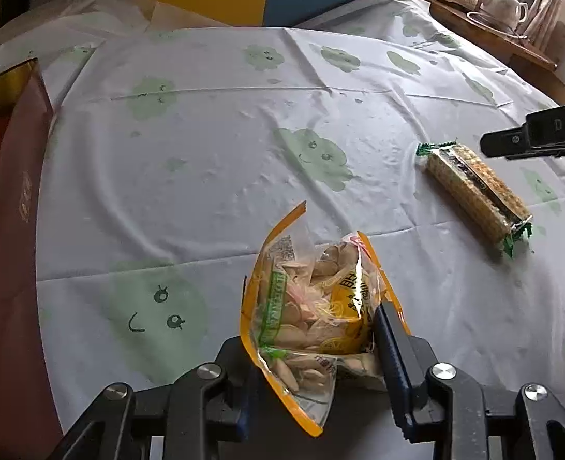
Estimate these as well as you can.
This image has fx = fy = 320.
distance from camera to the point at (x=233, y=394):
7.3cm
the point at (x=404, y=58) z distance from camera:
36.4cm
depth reading for the point at (x=504, y=137):
16.9cm
